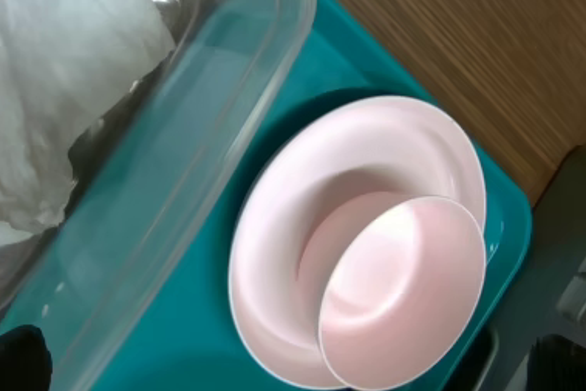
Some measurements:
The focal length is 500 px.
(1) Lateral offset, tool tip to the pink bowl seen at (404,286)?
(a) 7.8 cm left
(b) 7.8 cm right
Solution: (b)
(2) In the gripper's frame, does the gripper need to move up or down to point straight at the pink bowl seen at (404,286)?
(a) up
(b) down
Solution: (b)
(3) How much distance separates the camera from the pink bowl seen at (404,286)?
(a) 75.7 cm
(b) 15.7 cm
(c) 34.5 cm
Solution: (c)
